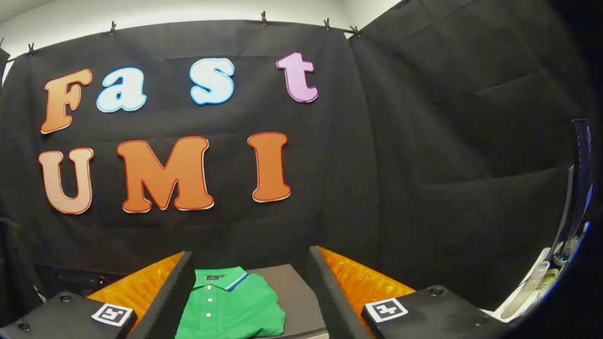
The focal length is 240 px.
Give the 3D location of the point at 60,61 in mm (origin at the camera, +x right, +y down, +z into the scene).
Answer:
(-1269, -684, 670)

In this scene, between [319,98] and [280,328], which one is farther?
[319,98]

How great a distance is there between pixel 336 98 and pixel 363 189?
0.56m

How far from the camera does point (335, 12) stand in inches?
71.97

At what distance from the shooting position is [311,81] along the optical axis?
1.20 metres

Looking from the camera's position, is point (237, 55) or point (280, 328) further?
point (237, 55)

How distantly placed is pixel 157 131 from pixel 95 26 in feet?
3.98

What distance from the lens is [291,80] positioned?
1.15m

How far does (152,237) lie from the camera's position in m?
0.80

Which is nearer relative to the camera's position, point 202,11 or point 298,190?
point 298,190

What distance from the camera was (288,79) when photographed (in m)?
1.14

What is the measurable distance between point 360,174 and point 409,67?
2.323ft

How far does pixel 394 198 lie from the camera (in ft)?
3.92

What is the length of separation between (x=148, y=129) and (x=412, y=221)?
1.32 metres

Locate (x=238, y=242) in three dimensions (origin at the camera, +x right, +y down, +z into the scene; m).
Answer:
(-0.249, 0.354, 0.945)

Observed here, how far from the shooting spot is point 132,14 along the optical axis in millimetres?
1047

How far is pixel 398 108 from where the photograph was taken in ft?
3.84

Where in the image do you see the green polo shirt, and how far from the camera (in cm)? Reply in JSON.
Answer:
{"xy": [230, 313], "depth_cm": 36.6}
